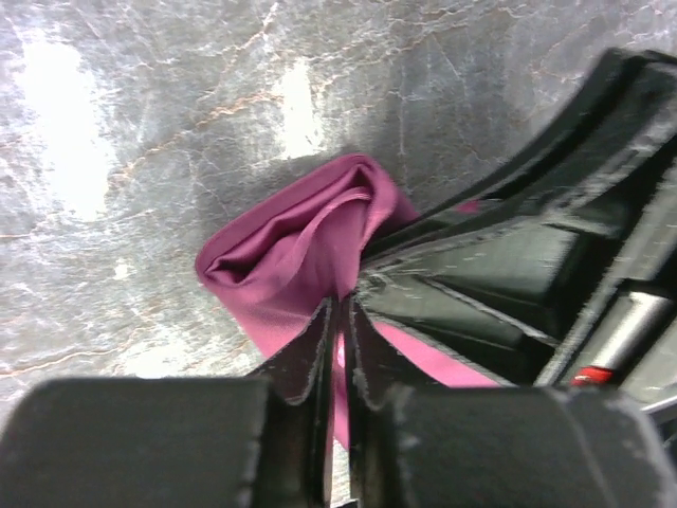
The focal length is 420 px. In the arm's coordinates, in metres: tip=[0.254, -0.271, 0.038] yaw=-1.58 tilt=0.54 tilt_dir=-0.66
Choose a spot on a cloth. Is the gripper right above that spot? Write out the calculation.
Cloth: pixel (288, 254)
Where the gripper would land: (316, 270)
Offset right in the picture: about -0.016 m
Offset up in the picture: about 0.020 m
Picture right, in the arm's axes = (cos(yaw), sin(yaw)) = (cos(-1.58), sin(-1.58)) = (-0.009, -1.000)
Picture up, in the arm's axes = (-sin(yaw), cos(yaw)) = (1.000, -0.009)
Move = offset right * picture right + offset up * picture up = -0.016 * (-0.009, -1.000) + 0.020 * (1.000, -0.009) = (0.020, 0.016) m
Goal = tip + move = (0.254, -0.271) + (0.020, 0.016) = (0.274, -0.255) m
Distance to move = sqrt(0.020^2 + 0.016^2) = 0.026 m
Lined up (within 0.02 m)? 0.026 >= 0.02, so no
